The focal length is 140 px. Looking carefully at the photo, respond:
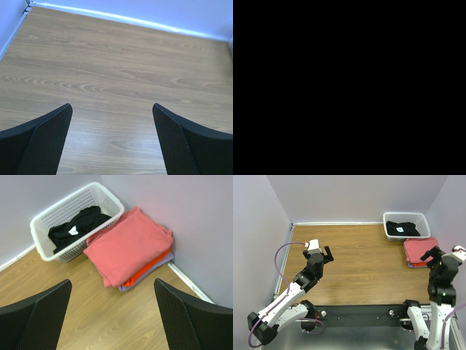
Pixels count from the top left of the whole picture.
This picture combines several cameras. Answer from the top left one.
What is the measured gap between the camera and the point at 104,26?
54.2 cm

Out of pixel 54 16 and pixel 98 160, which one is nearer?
pixel 98 160

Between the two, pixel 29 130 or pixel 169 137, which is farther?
pixel 169 137

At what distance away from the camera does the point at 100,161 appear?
33.7cm

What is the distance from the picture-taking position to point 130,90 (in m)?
0.433

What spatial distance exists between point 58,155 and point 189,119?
401 millimetres

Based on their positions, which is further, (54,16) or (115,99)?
(54,16)

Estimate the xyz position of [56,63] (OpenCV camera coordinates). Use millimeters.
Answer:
(-189, -81, 440)

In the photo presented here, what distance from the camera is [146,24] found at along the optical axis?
58.3 cm

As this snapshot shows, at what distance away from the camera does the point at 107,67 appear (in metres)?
0.458

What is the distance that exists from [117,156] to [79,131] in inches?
4.42

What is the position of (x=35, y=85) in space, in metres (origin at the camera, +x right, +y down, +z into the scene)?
(-0.232, -0.012, 0.400)

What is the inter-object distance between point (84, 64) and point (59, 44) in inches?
4.55

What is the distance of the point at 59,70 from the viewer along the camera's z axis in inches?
16.96

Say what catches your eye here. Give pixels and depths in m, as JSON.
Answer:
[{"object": "white rail", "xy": [120, 19], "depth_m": 0.574}]

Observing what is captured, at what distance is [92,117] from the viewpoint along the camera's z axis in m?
0.380

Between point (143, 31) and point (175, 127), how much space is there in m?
0.535

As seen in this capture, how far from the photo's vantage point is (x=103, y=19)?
56.0 cm
